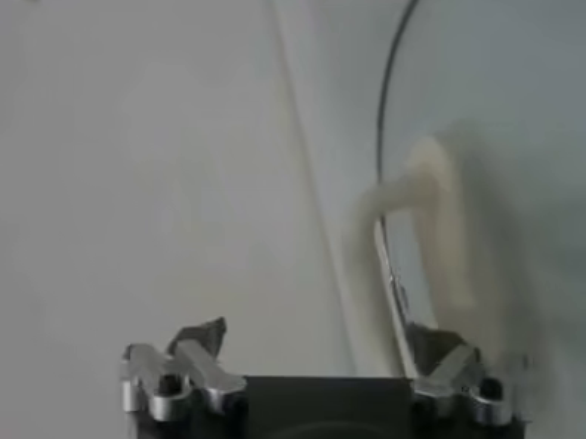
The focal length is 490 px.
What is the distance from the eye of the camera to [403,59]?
0.28m

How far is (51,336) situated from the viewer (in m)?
0.53

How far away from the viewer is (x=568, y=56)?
16.1cm

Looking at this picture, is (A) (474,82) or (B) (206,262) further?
(B) (206,262)

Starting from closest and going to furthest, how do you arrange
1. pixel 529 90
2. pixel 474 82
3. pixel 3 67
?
pixel 529 90 < pixel 474 82 < pixel 3 67

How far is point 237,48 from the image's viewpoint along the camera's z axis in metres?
0.59

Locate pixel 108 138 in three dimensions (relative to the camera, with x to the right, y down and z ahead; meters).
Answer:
(-0.211, -0.093, 0.558)

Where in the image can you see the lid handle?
[432, 234]

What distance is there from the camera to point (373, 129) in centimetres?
34.5

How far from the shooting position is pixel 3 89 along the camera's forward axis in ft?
1.79

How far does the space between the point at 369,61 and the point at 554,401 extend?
225 millimetres

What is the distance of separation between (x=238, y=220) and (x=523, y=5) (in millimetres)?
429

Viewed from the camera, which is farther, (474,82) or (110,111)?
(110,111)

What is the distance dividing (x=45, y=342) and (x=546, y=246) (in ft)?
1.68

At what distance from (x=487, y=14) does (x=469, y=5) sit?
0.54 inches

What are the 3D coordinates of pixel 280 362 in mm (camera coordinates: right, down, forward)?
(-14, 164, 559)

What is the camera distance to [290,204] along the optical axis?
1.903 ft

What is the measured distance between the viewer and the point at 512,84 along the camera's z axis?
0.19m
